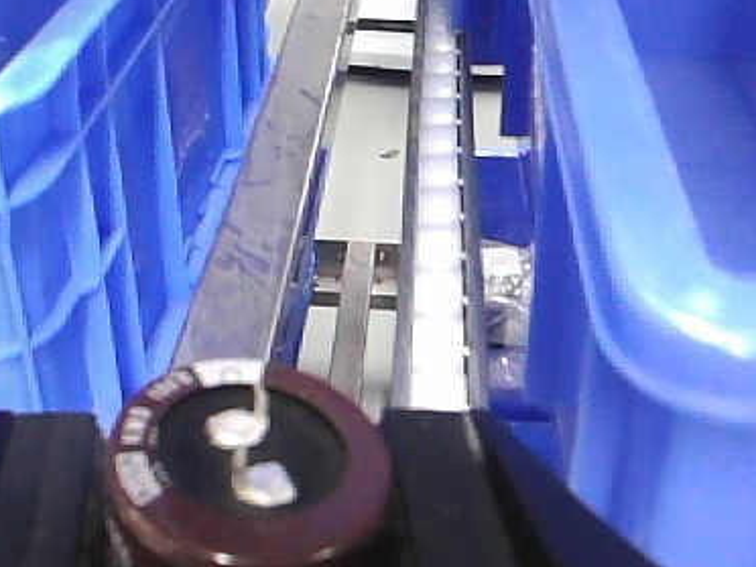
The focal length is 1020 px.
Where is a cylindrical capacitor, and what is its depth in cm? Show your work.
Pixel: (248, 478)
Edge pixels: (110, 543), (372, 550)
Size in the image = √((372 - 110)² + (550 - 543)²) = 262 px
Actual size ≈ 2.3 cm
Depth = focal length · actual size / size in the image = 1020 · 2.3 / 262 = 9.0 cm
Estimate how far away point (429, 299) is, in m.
0.459
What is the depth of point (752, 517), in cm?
18.3
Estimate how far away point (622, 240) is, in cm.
17.4
